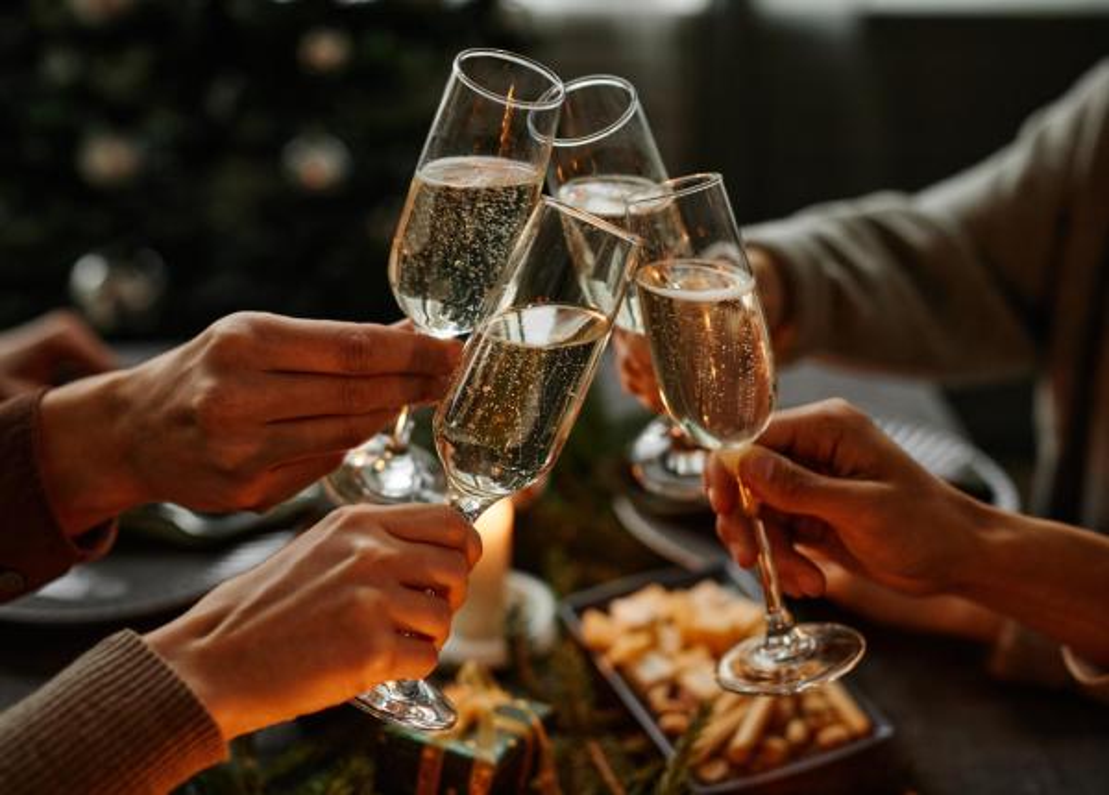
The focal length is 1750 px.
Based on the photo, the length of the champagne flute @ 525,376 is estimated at 0.20 m.
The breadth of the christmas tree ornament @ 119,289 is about 0.08 m.
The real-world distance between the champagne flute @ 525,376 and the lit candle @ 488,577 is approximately 0.21 m.
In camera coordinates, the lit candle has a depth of 0.82 m.
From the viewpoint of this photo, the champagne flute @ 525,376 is 0.63 m away.
